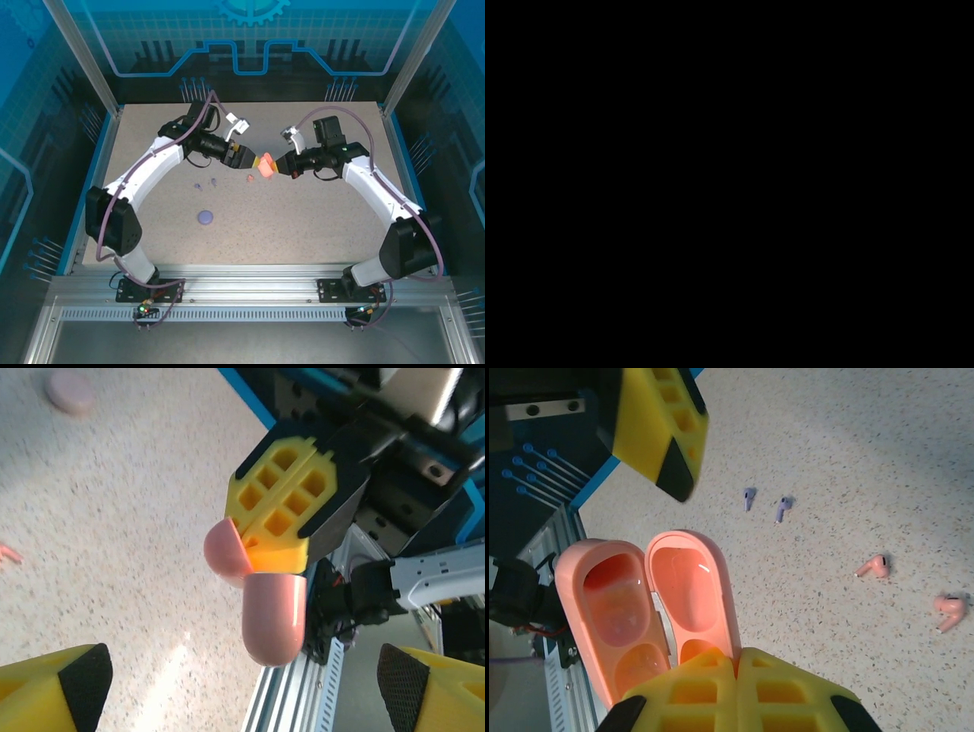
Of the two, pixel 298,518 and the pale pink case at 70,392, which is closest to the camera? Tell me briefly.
Pixel 298,518, by the look of it.
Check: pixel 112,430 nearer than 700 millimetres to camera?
Yes
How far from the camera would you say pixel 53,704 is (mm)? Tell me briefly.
Somewhere near 67 millimetres.
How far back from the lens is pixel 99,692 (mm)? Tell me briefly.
It's 88 millimetres away.
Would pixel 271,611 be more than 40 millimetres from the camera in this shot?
Yes
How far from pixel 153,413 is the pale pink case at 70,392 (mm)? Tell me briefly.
Around 118 millimetres, point to point.
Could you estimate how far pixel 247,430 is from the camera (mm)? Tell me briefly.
I'd estimate 575 millimetres.
